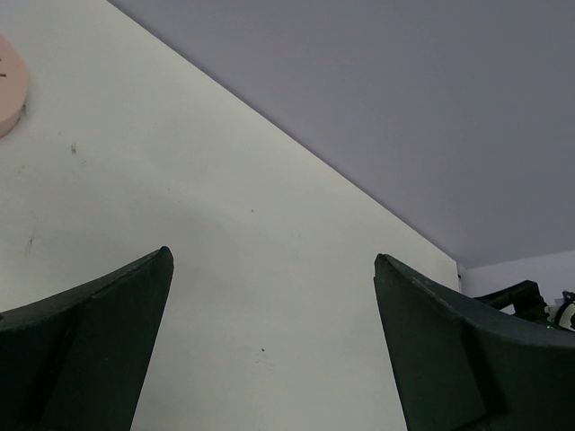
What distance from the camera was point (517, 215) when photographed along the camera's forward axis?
625 millimetres

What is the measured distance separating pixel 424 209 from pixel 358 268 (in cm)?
19.9

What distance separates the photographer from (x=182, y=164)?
37.4 cm

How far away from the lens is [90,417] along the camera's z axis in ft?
0.292

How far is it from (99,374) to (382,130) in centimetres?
45.9

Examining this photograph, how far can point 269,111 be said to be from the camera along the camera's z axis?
0.479 m

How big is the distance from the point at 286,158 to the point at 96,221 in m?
0.270

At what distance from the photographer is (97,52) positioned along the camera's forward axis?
0.339 metres

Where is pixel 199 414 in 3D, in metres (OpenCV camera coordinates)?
(-0.079, 0.178, 0.315)

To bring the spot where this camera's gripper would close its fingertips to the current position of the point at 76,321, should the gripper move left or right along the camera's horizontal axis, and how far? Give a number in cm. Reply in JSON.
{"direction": "left", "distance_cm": 4.3}

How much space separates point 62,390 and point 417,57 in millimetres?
411

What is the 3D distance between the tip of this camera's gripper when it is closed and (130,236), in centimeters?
21.3

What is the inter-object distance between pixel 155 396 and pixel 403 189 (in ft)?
1.574

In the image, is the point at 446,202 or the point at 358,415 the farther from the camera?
the point at 446,202

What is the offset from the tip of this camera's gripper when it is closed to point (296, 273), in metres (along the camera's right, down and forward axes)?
(0.020, 0.054, 0.302)

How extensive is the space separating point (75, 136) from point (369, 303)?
1.463ft

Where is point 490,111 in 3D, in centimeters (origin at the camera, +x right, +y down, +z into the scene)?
(25.0, -13.0, 42.5)

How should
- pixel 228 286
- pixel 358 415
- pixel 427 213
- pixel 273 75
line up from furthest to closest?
pixel 427 213 > pixel 358 415 > pixel 273 75 > pixel 228 286

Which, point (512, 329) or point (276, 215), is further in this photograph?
point (276, 215)

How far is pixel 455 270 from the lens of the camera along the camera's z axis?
82.4 centimetres

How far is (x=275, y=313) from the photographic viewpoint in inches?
16.08

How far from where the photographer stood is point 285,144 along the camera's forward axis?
504mm

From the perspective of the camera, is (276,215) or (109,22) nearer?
(109,22)

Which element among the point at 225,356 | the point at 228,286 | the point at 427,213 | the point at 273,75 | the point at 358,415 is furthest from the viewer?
the point at 427,213

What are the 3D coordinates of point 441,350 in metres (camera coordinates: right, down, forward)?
(0.038, 0.032, 0.085)

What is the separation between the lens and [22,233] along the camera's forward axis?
260 mm

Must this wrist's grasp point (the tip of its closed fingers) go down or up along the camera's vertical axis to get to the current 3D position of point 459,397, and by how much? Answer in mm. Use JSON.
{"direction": "down", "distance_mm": 22}
